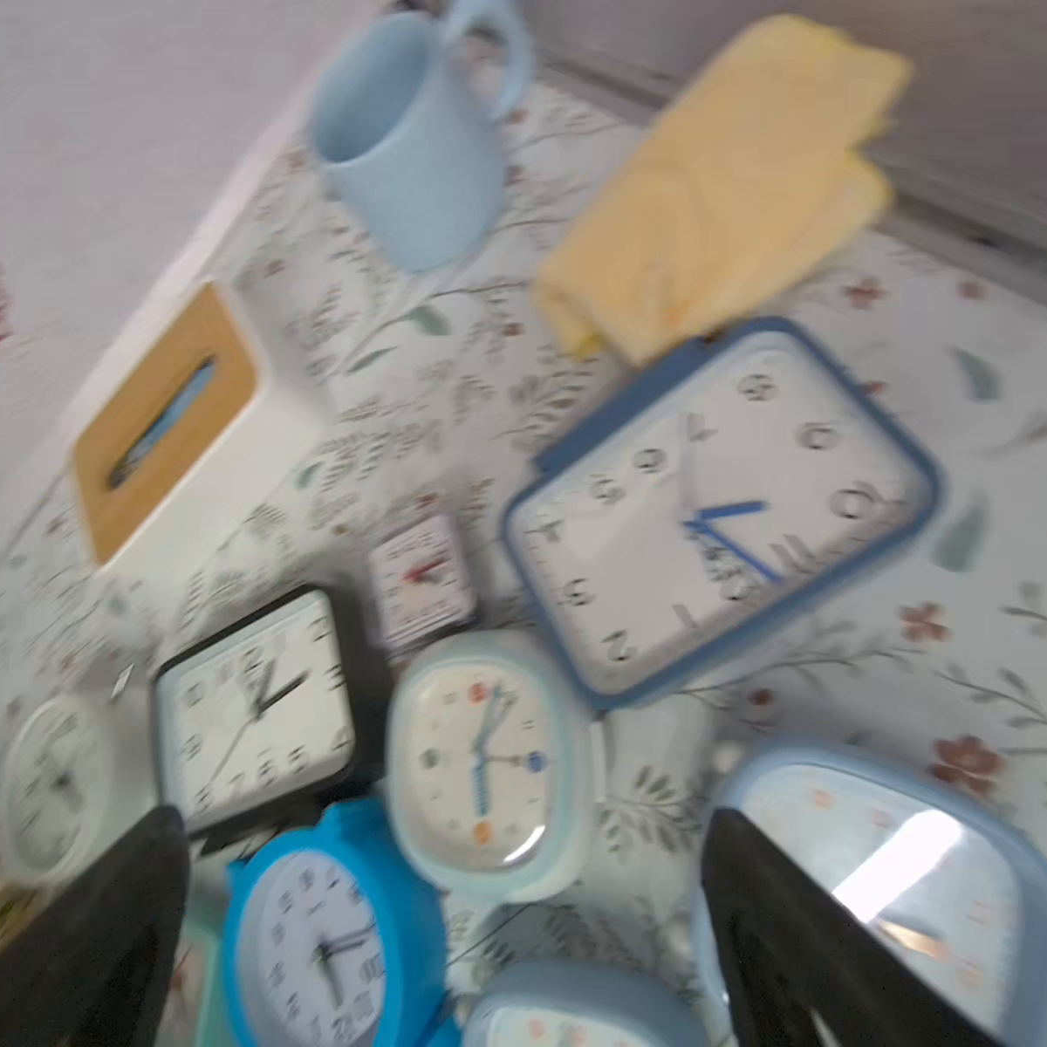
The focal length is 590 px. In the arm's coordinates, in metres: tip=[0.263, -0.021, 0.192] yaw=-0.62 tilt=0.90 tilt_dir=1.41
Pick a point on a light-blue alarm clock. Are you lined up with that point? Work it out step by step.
Light-blue alarm clock: at (333, 921)
Spot straight below the gripper: (662, 767)
Gap right in the picture ~ -0.153 m
Gap up in the picture ~ -0.069 m
Picture right, in the arm's axes = (cos(yaw), sin(yaw)) = (cos(-0.62), sin(-0.62)) = (0.814, -0.581)
Picture up, in the arm's axes = (-sin(yaw), cos(yaw)) = (0.581, 0.814)
Move = gap right * picture right + gap up * picture up = -0.153 * (0.814, -0.581) + (-0.069) * (0.581, 0.814) = (-0.165, 0.033) m
Target = tip + move = (0.263, -0.021) + (-0.165, 0.033) = (0.098, 0.012) m
Length of the move = sqrt((-0.165)**2 + 0.033**2) = 0.168 m
Lined up (within 0.02 m)? 0.168 >= 0.02, so no
